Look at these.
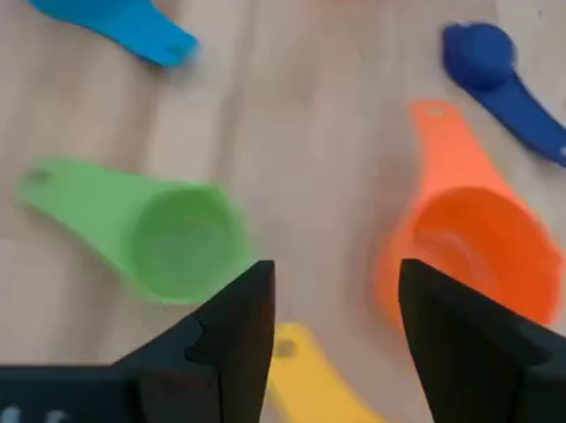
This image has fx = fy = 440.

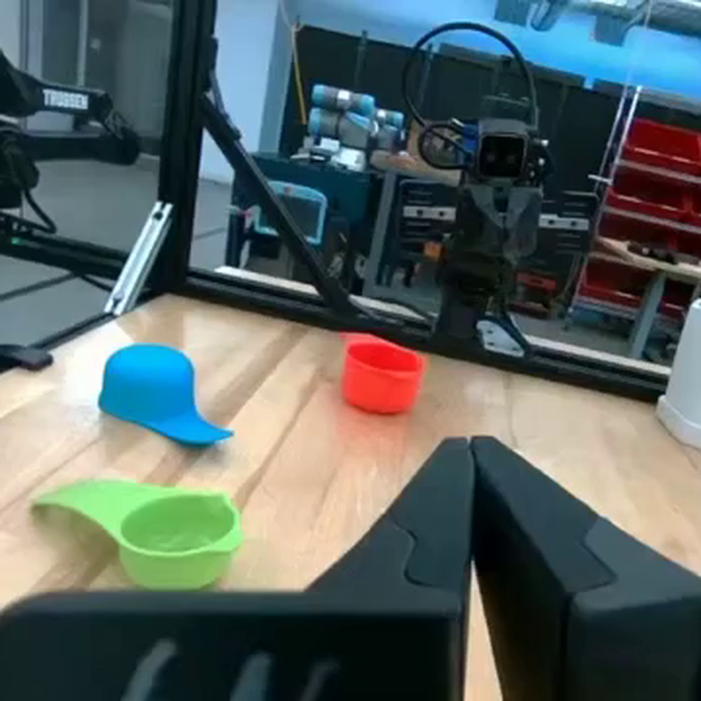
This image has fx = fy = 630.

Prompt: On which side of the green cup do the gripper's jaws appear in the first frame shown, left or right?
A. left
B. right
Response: B.

